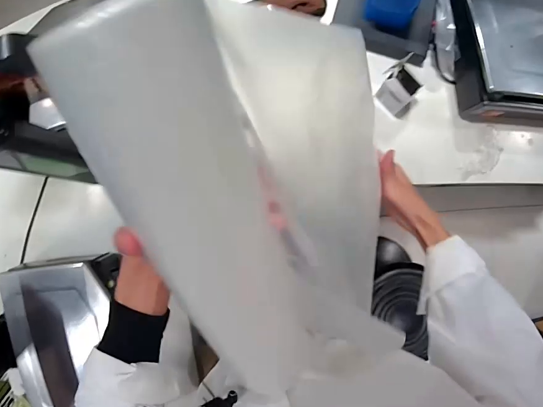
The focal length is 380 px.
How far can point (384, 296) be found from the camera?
3.185 ft

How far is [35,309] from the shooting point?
640mm

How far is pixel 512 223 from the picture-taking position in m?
1.417

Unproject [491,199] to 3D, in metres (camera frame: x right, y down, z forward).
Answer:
(0.884, -0.048, 1.365)

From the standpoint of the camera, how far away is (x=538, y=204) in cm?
138.6

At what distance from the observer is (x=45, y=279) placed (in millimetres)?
643

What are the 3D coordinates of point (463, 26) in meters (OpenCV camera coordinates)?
(0.362, -0.363, 0.622)

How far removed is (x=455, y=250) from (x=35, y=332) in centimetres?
77.8

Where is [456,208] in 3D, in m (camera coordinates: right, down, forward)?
(0.711, -0.002, 1.353)

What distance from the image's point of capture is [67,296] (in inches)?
25.39

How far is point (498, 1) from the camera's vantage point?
1.899ft

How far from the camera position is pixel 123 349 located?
0.348 meters

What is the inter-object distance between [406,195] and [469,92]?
0.347 metres

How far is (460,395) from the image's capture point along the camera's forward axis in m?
0.311

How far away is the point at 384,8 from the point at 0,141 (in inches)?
26.69

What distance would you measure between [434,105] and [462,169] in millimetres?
147
